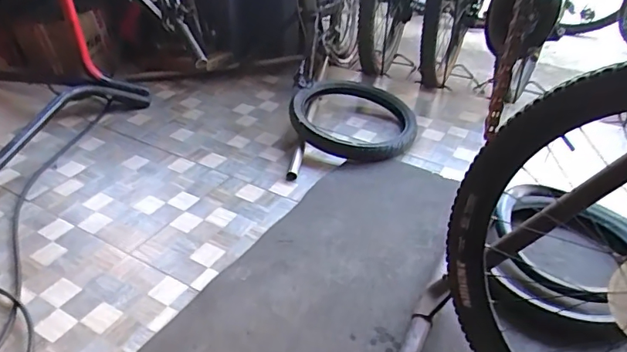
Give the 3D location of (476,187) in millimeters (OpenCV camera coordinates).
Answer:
(281, 21, 869)

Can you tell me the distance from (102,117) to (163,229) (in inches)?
29.09

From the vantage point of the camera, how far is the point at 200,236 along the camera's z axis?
1369 mm

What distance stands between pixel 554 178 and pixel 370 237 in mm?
616

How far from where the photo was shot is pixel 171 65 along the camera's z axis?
7.133 feet

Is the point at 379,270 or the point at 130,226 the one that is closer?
the point at 379,270

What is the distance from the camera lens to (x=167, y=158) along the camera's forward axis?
5.503ft

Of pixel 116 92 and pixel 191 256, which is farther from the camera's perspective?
pixel 116 92

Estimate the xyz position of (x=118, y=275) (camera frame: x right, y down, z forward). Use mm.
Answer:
(-478, 243, 1242)

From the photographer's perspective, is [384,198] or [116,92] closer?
[384,198]

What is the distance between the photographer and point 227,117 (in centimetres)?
193.3

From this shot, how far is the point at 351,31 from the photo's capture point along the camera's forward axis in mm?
2602

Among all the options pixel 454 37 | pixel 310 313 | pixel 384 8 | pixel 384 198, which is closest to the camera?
pixel 310 313

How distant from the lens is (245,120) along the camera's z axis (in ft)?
6.342

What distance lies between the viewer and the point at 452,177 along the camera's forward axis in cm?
157.2

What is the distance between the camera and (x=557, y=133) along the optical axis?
30.29 inches

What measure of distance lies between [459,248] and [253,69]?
1.560m

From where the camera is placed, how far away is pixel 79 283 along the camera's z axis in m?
1.212

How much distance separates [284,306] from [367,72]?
147.6 centimetres

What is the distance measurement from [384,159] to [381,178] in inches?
3.35

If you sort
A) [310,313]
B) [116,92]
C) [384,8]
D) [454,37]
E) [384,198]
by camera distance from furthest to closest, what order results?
1. [384,8]
2. [454,37]
3. [116,92]
4. [384,198]
5. [310,313]

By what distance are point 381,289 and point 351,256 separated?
0.131 meters

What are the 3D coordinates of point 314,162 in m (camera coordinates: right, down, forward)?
(0.004, -0.044, 1.650)
